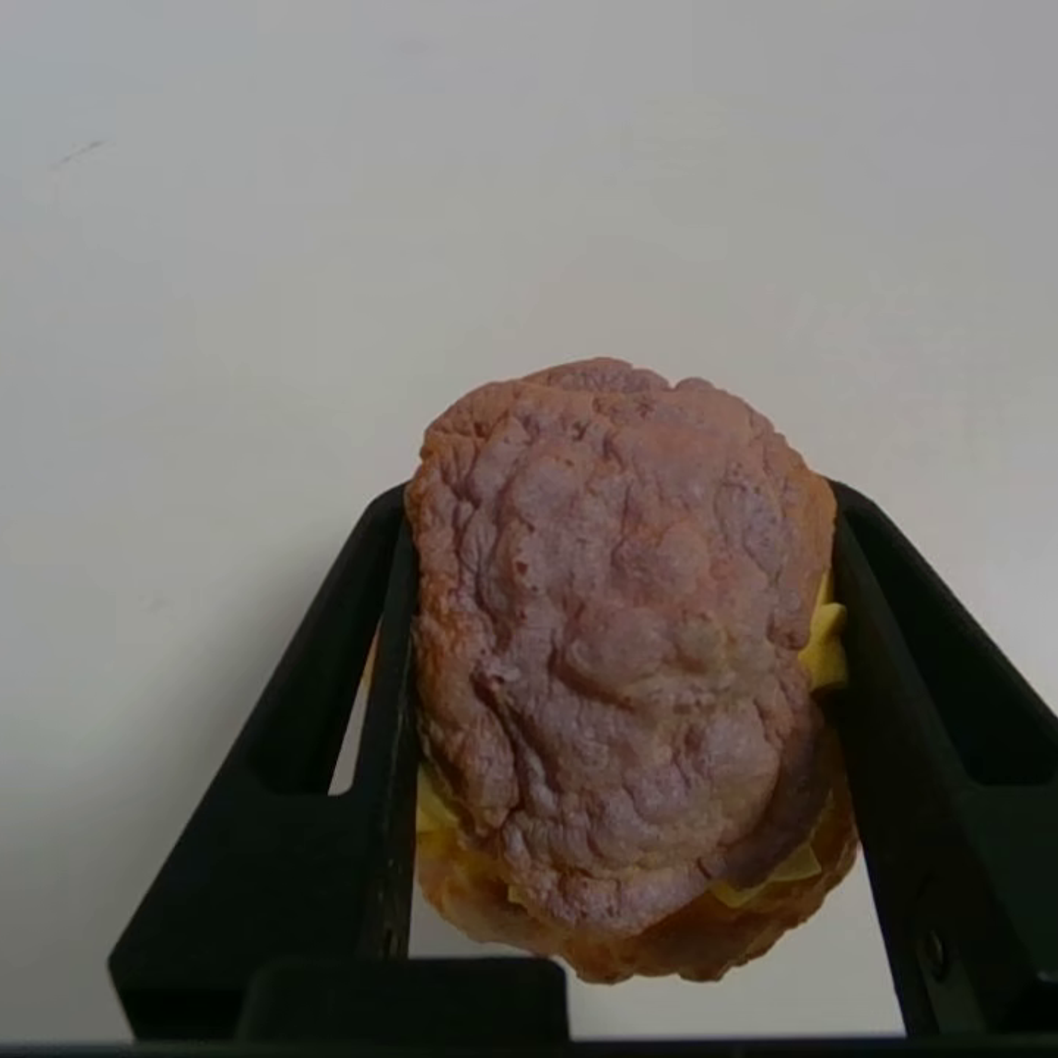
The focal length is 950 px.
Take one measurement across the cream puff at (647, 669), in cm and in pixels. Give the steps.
True size ≈ 4.4 cm
Endpoints: (417, 676), (843, 664)
Apparent size = √((843 − 417)² + (676 − 664)²) = 426 px
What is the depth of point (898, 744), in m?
0.085
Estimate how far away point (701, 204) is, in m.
0.219
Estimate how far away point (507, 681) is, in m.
0.092
